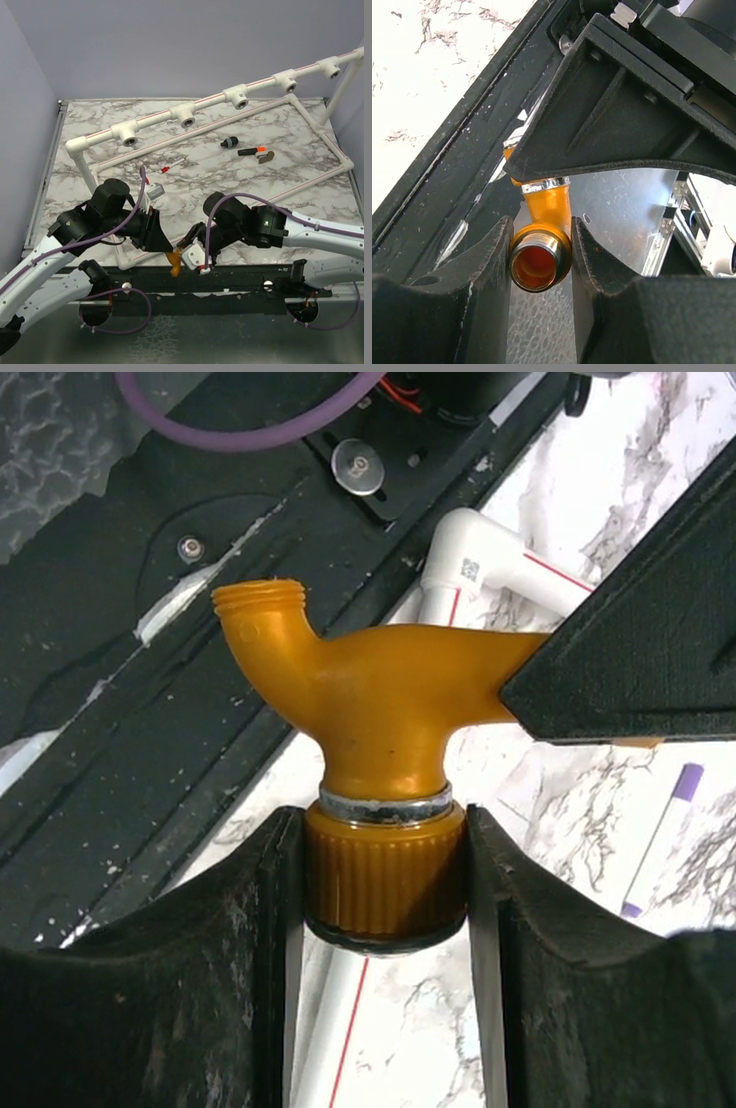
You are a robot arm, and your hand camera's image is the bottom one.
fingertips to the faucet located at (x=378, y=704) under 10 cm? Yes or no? Yes.
